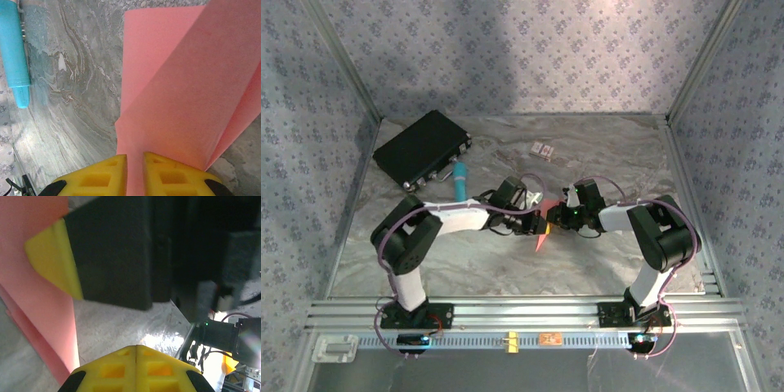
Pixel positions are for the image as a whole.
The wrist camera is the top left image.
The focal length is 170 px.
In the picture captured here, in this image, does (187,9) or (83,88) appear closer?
(187,9)

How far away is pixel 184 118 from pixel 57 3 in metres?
0.17

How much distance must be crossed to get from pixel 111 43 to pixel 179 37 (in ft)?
0.17

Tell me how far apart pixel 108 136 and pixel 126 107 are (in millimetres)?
36

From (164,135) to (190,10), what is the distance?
5.5 centimetres

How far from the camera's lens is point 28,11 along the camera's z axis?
253 mm

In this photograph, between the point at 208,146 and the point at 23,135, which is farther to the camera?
the point at 23,135

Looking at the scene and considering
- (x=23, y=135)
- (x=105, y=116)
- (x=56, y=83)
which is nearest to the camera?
(x=105, y=116)

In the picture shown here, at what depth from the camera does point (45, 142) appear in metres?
0.27

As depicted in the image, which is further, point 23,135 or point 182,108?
point 23,135

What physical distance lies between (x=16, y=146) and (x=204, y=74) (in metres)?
0.68

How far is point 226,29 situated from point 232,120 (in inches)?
1.21

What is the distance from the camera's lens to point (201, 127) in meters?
0.07

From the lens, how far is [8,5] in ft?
0.86

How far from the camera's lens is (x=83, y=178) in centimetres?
6.9

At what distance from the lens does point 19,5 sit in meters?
0.29

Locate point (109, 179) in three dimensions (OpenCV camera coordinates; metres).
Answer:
(-0.008, 0.031, 0.066)

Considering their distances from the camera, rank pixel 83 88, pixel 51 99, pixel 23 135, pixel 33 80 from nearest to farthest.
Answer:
pixel 83 88
pixel 51 99
pixel 33 80
pixel 23 135

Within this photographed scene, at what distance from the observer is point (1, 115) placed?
620 millimetres

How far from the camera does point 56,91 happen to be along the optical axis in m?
0.20

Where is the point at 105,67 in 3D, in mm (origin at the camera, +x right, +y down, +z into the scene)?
(-17, -21, 119)

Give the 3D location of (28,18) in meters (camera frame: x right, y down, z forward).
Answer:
(-0.149, -0.116, 0.254)

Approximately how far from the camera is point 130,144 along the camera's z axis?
105mm
